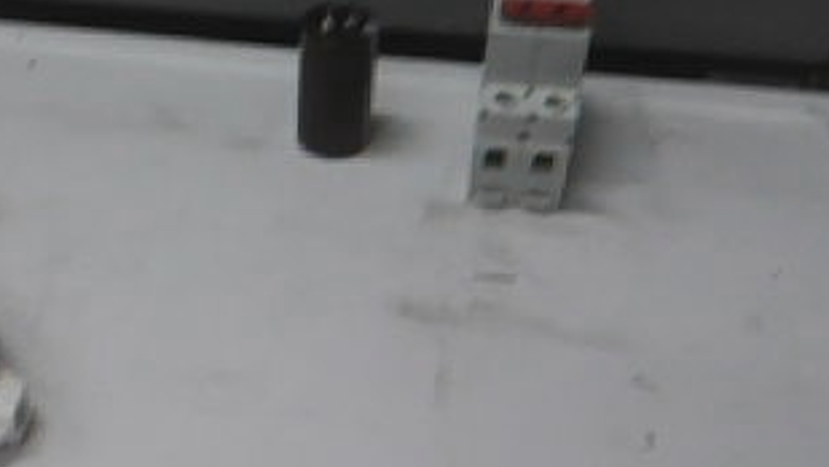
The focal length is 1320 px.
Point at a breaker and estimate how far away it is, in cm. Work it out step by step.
Position in the image: (543, 1)
Endpoints: (481, 80), (579, 93)
Apparent span = sqrt((579 - 481)^2 + (93 - 80)^2) = 99 px
True span: about 3.5 cm
Distance from the camera = focal length * true span / apparent span = 1320 * 3.5 / 99 = 46.7 cm
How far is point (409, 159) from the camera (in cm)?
52.4
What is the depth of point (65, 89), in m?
0.559
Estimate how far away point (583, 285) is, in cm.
47.1
